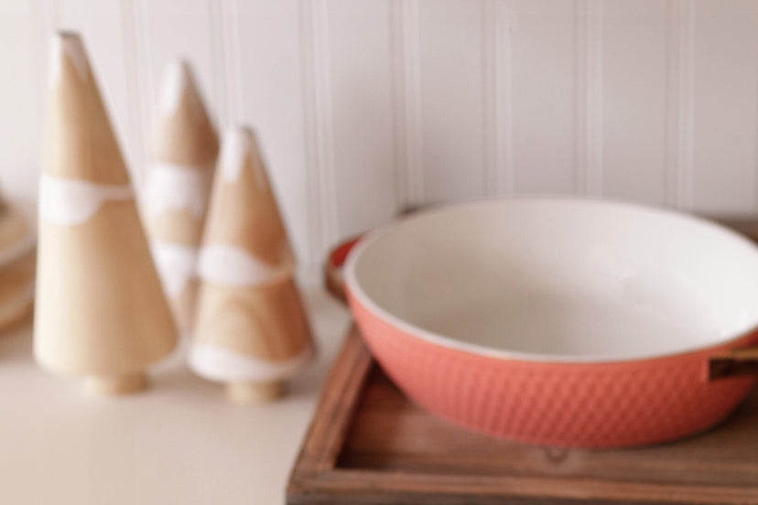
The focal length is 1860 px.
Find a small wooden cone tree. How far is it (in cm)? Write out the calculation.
Pixel: (248, 282)
Edge pixels: (238, 127), (255, 401)
Size in pixels = sqrt((255 - 238)^2 + (401 - 127)^2) = 275 px
Physical size ≈ 18.6 cm
Depth = focal length * physical size / size in pixels = 1860 * 18.6 / 275 = 125.8 cm
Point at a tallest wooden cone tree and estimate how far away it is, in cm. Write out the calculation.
Pixel: (92, 243)
Edge pixels: (64, 32), (113, 392)
Size in pixels = sqrt((113 - 64)^2 + (392 - 32)^2) = 363 px
Physical size ≈ 24.5 cm
Depth = focal length * physical size / size in pixels = 1860 * 24.5 / 363 = 125.5 cm
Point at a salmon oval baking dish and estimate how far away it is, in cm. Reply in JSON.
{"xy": [569, 318], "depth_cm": 134.5}
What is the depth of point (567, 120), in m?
1.45
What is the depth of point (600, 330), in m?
1.33
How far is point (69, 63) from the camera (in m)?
1.21
